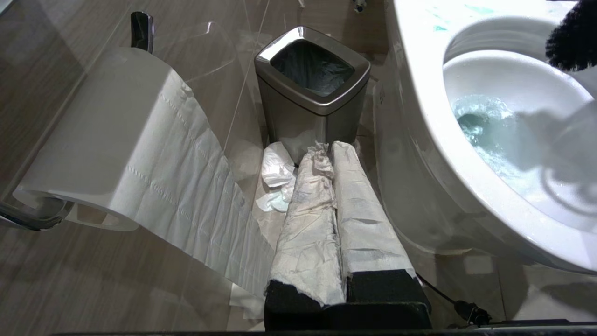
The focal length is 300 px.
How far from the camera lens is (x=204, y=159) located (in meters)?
0.260

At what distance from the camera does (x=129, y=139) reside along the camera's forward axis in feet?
0.590

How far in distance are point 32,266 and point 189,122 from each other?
0.159m

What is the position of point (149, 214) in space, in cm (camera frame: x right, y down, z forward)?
(-9.8, 2.8, 19.1)

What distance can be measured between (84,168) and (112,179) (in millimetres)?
16

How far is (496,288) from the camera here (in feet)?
2.265

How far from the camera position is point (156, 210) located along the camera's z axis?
198 mm

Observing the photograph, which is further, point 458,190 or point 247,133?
point 247,133

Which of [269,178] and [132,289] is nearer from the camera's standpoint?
[132,289]

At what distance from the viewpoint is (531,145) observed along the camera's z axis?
22.23 inches

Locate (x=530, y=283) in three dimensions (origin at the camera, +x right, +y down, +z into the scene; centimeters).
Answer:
(52.9, 26.3, 69.3)

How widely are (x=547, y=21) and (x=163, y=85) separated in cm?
62.5

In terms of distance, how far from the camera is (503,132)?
61.2 centimetres

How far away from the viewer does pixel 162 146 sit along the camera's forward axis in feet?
0.665

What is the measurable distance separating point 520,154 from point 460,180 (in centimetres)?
29.4

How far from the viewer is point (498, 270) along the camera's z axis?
0.707 meters

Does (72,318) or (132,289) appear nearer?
(72,318)
